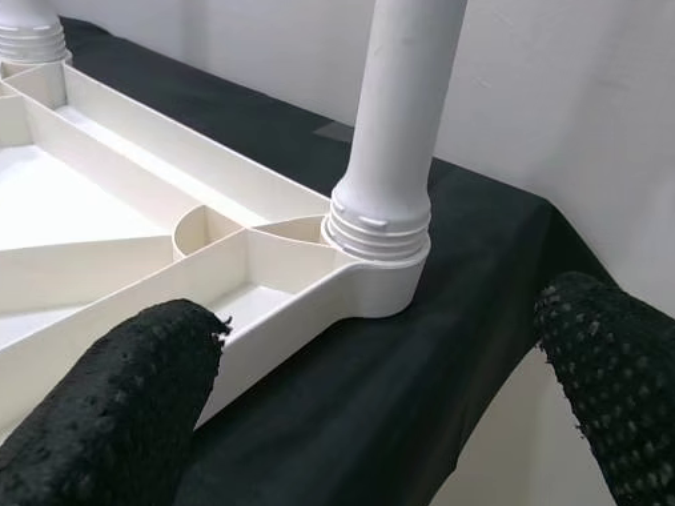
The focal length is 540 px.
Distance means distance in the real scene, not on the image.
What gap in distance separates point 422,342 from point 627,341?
0.785 feet

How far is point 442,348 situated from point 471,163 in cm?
25.7

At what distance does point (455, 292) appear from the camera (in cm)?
35.7

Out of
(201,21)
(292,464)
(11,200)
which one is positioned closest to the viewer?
(292,464)

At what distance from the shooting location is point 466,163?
1.711 ft

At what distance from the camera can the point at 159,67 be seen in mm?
689

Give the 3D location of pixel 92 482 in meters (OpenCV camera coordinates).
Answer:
(-0.027, 0.025, 0.059)

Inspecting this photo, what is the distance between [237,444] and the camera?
0.789 feet

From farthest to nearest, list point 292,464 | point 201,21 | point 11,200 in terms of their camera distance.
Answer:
1. point 201,21
2. point 11,200
3. point 292,464

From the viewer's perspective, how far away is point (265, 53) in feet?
2.076

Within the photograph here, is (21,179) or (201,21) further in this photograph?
(201,21)

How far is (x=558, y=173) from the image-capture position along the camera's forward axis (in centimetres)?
47.2

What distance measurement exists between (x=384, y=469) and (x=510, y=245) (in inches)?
8.98

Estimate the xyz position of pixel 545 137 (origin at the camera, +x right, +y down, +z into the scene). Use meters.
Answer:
(0.181, -0.100, 0.470)

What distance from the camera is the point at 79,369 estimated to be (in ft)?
0.237

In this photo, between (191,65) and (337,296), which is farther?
(191,65)

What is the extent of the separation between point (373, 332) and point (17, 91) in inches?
13.27

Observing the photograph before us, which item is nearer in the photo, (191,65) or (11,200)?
(11,200)

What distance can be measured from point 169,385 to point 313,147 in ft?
1.565

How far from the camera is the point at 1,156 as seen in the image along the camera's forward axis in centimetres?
41.6

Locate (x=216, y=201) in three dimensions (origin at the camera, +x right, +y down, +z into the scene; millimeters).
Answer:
(-88, -37, 395)

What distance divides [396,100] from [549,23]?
0.817 feet

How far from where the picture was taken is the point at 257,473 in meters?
0.231
